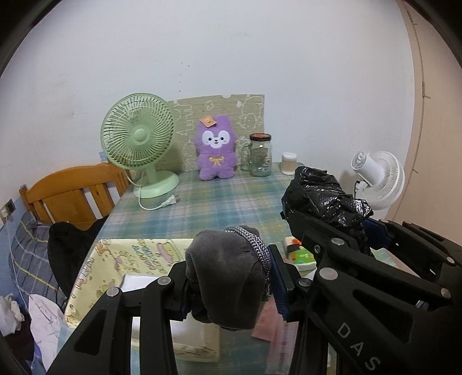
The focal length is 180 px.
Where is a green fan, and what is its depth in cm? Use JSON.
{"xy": [137, 129], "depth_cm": 37.6}
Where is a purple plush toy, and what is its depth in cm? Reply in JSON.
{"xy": [217, 159], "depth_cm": 56.4}
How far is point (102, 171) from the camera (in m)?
0.583
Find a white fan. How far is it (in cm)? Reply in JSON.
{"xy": [381, 171], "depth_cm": 57.0}
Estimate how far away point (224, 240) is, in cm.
8.6
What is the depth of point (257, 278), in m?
0.083
